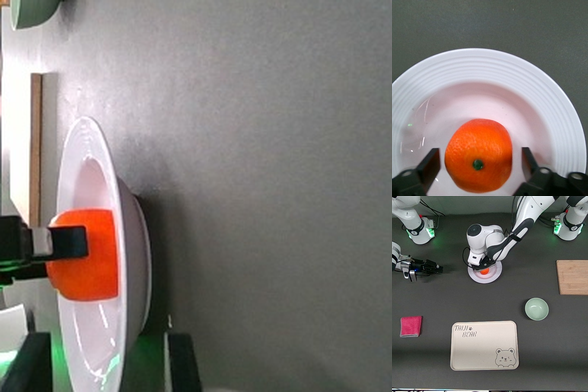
the spot at (209, 321) vs the orange located at (92, 256) closest: the spot at (209, 321)
the spot at (125, 2) distance to camera: 42.7cm
straight-line distance the orange located at (92, 256) to the spot at (145, 282): 5.2cm
real distance the spot at (232, 257) to the spot at (125, 2): 24.7cm
the spot at (232, 257) depth value: 27.3cm
Euclidean distance the spot at (267, 339) to the spot at (301, 210): 6.1cm
the spot at (209, 321) → the spot at (70, 29) length: 43.0cm
